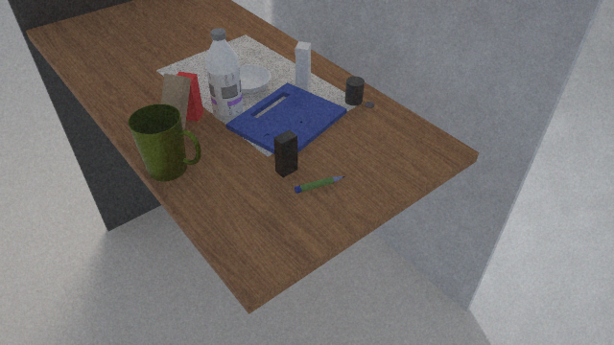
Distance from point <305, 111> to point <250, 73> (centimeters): 21.5 cm
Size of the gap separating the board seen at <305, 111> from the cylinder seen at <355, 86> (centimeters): 3.0 cm
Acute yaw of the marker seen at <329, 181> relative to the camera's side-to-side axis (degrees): 22 degrees
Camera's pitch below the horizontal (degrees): 43 degrees
